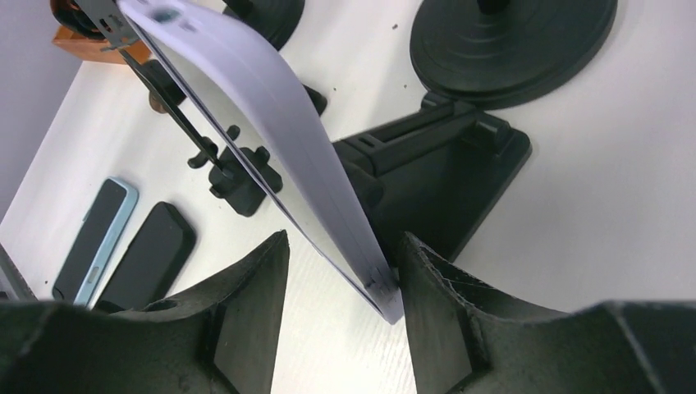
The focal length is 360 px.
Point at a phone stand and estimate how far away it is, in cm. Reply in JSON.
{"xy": [433, 164], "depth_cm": 20.4}
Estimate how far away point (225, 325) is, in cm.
7.1
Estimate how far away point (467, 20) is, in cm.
21.1
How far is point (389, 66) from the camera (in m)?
0.253
